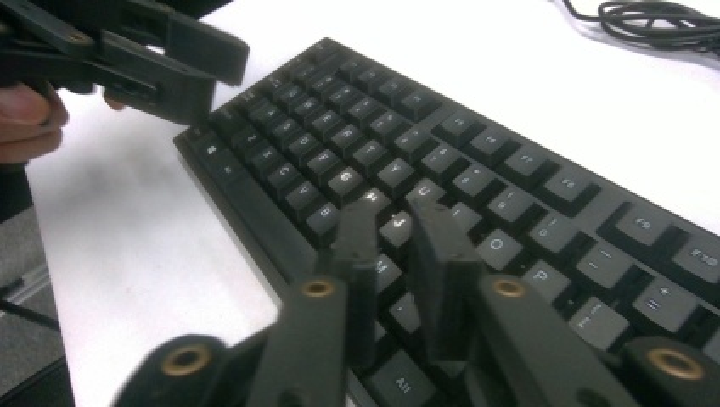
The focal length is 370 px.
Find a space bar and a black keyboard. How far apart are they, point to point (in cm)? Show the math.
Space bar: pixel (265, 226), depth ≈ 17.1 cm
Black keyboard: pixel (338, 134), depth ≈ 19.3 cm
Gap in the image plane ≈ 5.7 cm
Depth gap = 19.3 - 17.1 = 2.2 cm
Total distance = √(gap in the image plane² + depth gap²) = √(5.7² + 2.2²) = 6.1 cm
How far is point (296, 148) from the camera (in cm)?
19.4
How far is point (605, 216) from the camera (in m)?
0.14
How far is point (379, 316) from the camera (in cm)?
13.6
